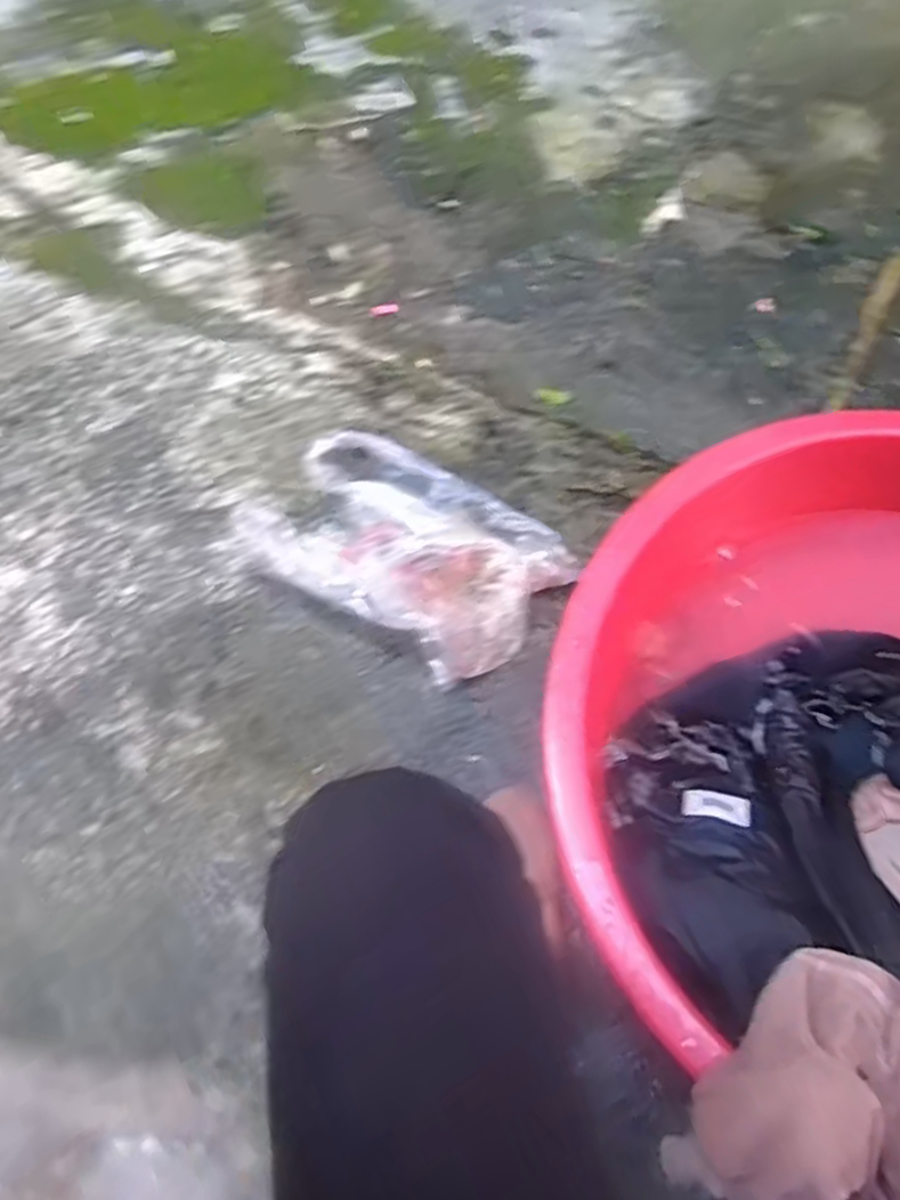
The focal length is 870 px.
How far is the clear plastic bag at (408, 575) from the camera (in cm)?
99.6
